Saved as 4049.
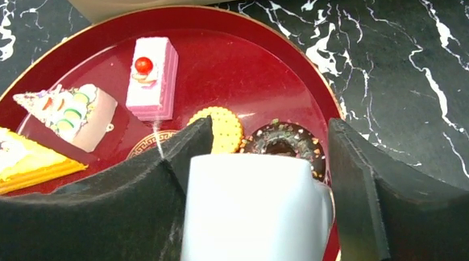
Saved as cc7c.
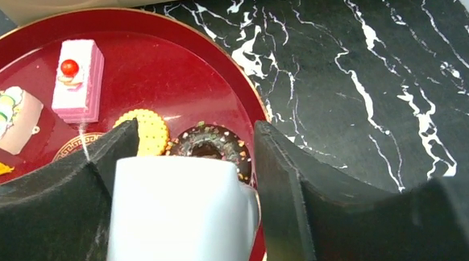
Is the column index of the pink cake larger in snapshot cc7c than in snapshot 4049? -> no
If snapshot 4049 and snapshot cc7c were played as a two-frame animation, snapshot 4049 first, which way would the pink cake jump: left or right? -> left
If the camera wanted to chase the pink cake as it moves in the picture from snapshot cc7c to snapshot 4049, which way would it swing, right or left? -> right
